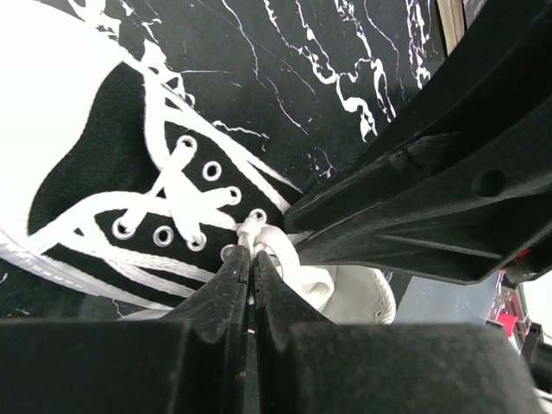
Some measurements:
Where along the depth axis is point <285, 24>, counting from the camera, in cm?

roughly 24.2cm

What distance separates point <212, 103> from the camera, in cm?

roughly 21.2cm

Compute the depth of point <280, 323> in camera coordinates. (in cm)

roughly 7.5cm

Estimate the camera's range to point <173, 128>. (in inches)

roughly 5.7in

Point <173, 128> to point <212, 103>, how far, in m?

roughly 0.074m

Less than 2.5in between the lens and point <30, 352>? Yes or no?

yes

